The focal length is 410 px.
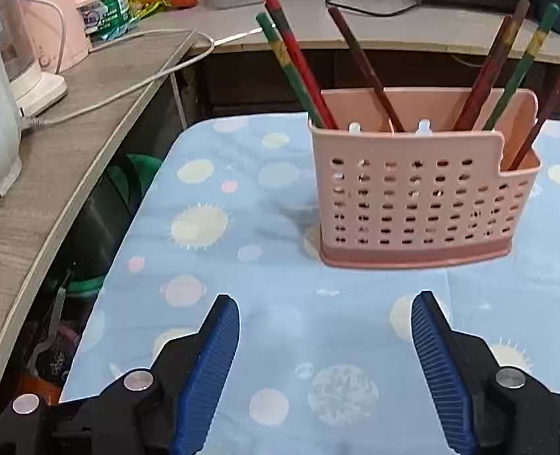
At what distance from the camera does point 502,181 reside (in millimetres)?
277

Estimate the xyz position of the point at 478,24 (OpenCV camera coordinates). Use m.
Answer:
(0.390, -0.402, 0.665)

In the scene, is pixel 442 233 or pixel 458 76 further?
pixel 458 76

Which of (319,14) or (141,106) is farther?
(319,14)

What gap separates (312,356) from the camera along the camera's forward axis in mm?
309

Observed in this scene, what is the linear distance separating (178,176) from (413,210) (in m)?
0.292

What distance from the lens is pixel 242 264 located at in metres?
0.380

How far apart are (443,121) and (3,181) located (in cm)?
46.2

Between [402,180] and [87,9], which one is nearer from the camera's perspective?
[402,180]

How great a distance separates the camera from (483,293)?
32.0 centimetres

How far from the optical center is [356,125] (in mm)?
320

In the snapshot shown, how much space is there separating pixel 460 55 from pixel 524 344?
0.619m

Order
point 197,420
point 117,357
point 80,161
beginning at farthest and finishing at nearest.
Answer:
point 80,161, point 117,357, point 197,420

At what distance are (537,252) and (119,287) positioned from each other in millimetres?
408

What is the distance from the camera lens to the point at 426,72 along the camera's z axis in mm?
741

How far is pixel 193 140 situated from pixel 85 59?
0.319m

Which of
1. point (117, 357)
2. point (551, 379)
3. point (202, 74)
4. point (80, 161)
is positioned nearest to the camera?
point (551, 379)

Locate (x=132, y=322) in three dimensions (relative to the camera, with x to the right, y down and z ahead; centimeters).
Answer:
(-13.5, 8.7, 34.7)

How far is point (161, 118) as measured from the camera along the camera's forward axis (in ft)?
2.466

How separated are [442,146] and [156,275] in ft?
0.923

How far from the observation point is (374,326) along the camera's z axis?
1.047 ft

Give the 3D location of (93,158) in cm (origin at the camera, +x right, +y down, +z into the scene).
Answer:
(-20.9, -7.2, 41.5)

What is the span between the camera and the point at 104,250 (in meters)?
0.642
